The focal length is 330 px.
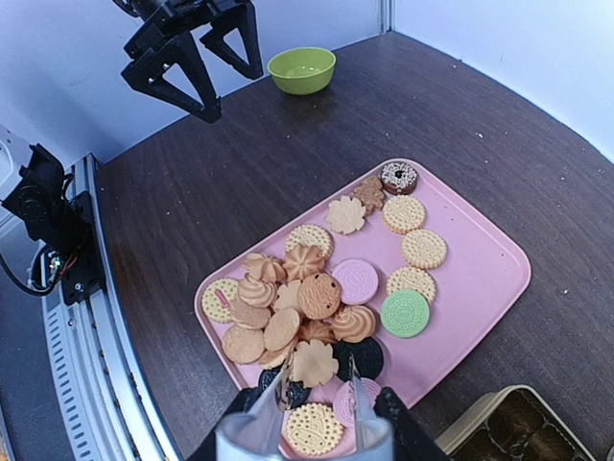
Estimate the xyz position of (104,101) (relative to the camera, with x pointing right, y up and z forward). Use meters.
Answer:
(-0.370, 0.226, 0.469)

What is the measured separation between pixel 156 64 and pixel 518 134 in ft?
1.58

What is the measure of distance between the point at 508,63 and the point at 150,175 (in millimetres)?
659

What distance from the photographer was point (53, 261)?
378mm

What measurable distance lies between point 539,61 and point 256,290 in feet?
1.91

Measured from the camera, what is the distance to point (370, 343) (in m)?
0.27

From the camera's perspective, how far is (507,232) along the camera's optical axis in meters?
0.33

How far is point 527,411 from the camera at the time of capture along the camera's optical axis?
0.19m

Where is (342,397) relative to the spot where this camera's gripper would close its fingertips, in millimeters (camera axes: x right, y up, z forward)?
(23, -84, 151)

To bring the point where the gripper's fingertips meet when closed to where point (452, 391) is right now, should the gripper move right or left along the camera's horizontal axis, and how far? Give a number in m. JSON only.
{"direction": "right", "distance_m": 0.123}

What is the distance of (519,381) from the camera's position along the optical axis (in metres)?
0.24

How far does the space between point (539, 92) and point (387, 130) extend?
325 mm

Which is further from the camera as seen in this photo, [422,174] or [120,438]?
[422,174]

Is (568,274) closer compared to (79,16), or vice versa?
(568,274)

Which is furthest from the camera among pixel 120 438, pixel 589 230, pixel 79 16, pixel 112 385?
pixel 79 16

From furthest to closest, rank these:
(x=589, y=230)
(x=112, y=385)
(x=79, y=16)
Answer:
1. (x=79, y=16)
2. (x=589, y=230)
3. (x=112, y=385)

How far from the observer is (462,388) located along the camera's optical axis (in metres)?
0.25

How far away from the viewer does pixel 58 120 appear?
1.433 feet

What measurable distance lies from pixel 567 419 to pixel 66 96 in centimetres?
81.2

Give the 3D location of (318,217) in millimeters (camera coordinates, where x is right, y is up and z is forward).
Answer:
(7, 12, 361)

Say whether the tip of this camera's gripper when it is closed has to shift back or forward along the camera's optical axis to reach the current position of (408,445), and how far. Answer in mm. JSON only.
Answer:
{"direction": "back", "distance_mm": 33}

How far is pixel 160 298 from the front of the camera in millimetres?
332

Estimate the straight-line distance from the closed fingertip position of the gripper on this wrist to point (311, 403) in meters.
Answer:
0.18

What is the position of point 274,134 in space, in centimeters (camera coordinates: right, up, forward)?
(-5.4, 13.6, 46.2)

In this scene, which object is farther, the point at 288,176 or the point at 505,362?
the point at 288,176

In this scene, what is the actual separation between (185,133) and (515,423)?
1.899 feet

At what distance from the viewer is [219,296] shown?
31.6 cm
